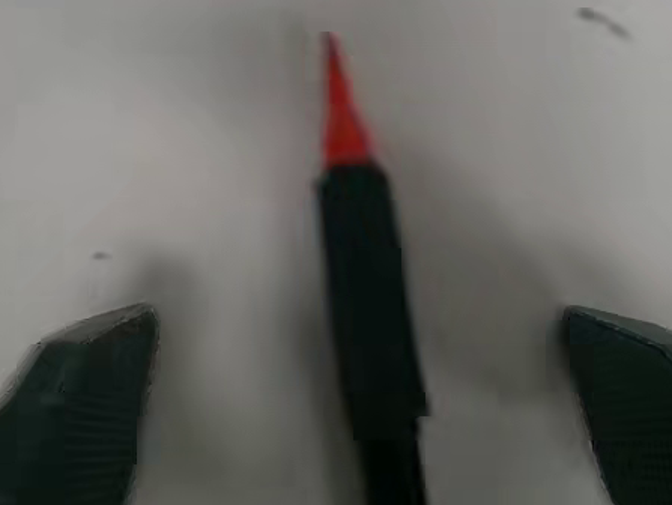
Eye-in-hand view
please estimate depth for the point at (257, 26)
Answer in cm. Reply in plain English.
Answer:
It's 11.6 cm away.
please estimate depth for the point at (313, 382)
Answer in cm. Reply in plain English.
Answer:
It's 9.9 cm away.
please estimate depth for the point at (388, 229)
Answer in cm. Reply in plain English.
Answer:
It's 9.9 cm away.
please estimate depth for the point at (269, 151)
Answer in cm. Reply in plain English.
Answer:
It's 10.9 cm away.
please estimate depth for the point at (275, 269)
Answer in cm. Reply in plain English.
Answer:
It's 10.4 cm away.
please estimate depth for the point at (424, 361)
Answer in cm. Reply in plain English.
Answer:
It's 10.2 cm away.
If I'm looking through this camera, how far away is the point at (354, 412)? Answer in cm. Reply in plain English.
Answer:
Its depth is about 9.1 cm.
